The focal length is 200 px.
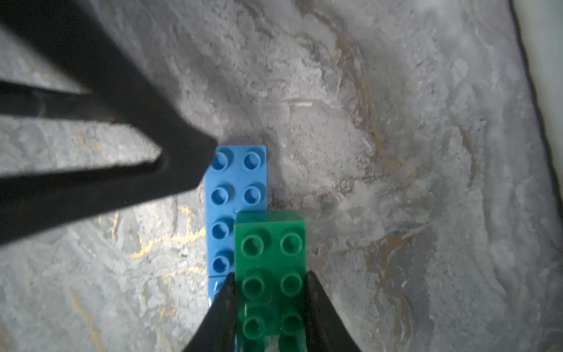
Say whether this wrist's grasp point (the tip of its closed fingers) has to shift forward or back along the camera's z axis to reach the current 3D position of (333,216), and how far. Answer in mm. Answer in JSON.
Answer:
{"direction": "forward", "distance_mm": 29}

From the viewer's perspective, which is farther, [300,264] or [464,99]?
[464,99]

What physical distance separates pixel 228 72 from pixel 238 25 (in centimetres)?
2.4

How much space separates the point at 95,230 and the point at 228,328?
93 mm

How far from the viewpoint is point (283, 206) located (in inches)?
4.71

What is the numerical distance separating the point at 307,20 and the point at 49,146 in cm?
15.3

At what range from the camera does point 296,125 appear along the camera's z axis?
0.117 m

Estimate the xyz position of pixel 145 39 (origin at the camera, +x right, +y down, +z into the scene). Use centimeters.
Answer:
(-6.7, -6.6, 10.4)

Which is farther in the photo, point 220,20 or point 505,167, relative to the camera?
point 505,167

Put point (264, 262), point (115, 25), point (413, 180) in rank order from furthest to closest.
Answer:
1. point (413, 180)
2. point (115, 25)
3. point (264, 262)

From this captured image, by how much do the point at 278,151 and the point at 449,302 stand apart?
0.158m

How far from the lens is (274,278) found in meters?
0.080

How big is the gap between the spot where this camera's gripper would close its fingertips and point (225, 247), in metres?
0.030

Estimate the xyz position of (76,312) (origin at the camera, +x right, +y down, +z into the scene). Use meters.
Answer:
(-0.110, 0.074, 0.111)

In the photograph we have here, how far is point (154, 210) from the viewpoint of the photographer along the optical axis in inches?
4.36

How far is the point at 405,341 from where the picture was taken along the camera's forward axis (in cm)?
13.7

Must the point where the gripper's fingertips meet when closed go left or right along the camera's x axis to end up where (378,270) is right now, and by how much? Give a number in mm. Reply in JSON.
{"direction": "right", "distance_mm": 70}

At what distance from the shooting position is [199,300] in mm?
118

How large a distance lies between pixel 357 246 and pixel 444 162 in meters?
0.078

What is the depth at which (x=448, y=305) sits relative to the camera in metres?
0.139

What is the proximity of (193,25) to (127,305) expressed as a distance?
15.1cm

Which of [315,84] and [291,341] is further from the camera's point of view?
[315,84]

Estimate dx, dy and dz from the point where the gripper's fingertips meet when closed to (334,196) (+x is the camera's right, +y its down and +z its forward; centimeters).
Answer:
(3.8, -3.6, 2.8)

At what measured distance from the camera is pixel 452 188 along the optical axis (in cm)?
13.3

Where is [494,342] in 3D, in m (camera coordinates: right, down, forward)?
(0.165, 0.118, 0.146)

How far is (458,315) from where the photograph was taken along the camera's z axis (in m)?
0.141

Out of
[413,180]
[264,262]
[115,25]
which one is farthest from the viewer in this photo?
[413,180]
